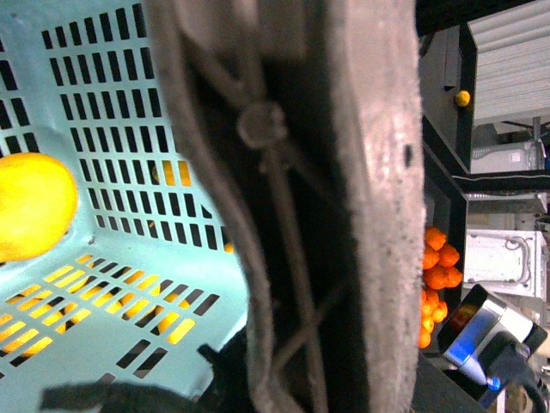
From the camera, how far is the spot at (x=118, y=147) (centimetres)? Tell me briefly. The spot at (x=118, y=147) sits about 27.6 cm away.
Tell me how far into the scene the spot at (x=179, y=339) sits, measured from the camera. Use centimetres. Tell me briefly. Depth: 23.8 cm.
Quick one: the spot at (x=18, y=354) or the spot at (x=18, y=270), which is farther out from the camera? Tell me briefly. My answer is the spot at (x=18, y=270).
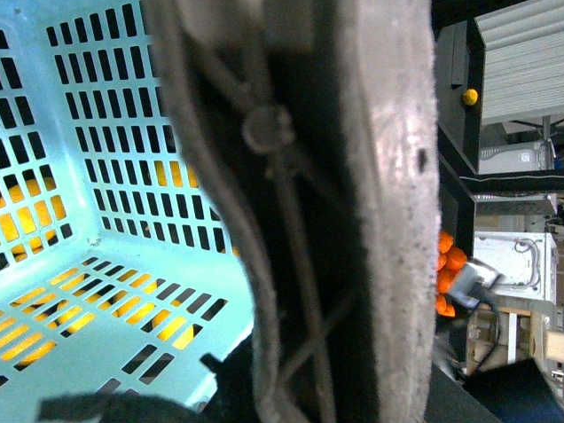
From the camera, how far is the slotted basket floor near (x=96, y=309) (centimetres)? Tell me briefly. The slotted basket floor near (x=96, y=309) sits about 26.6 cm away.
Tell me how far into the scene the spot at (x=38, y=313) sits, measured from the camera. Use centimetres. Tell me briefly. Depth: 26.3 cm.
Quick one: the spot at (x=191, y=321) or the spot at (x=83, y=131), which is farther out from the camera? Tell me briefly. My answer is the spot at (x=83, y=131).
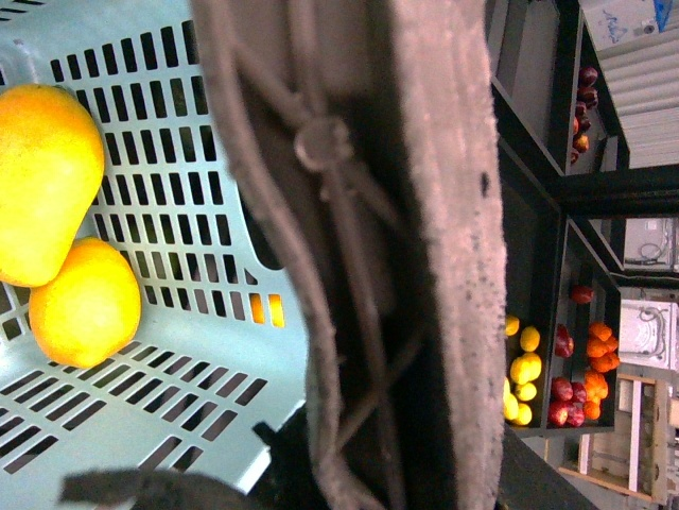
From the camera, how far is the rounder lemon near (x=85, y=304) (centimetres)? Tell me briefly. The rounder lemon near (x=85, y=304) sits about 25.1 cm away.
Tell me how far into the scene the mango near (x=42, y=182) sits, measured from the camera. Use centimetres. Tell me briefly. Depth: 21.9 cm.
